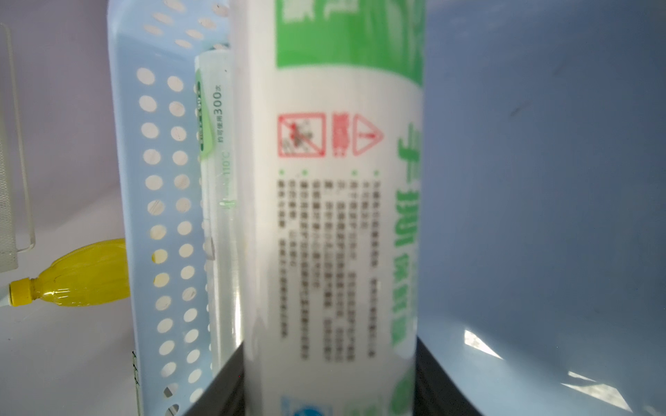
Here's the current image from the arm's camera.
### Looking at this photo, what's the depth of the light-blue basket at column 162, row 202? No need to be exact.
About 16 centimeters.

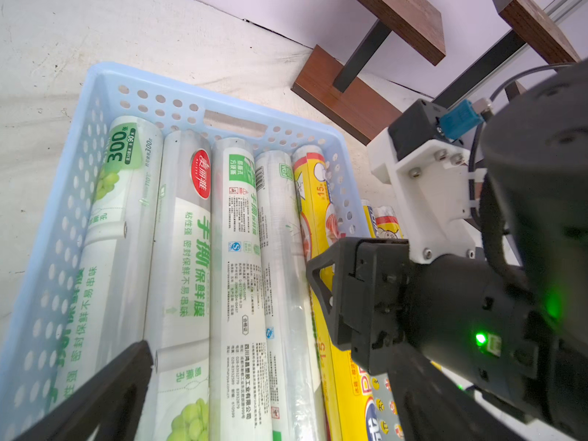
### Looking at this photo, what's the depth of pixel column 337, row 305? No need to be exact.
About 17 centimeters.

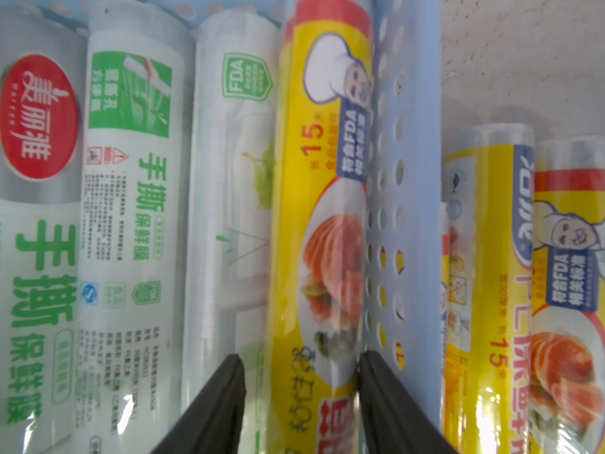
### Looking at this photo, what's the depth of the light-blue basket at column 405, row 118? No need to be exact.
About 8 centimeters.

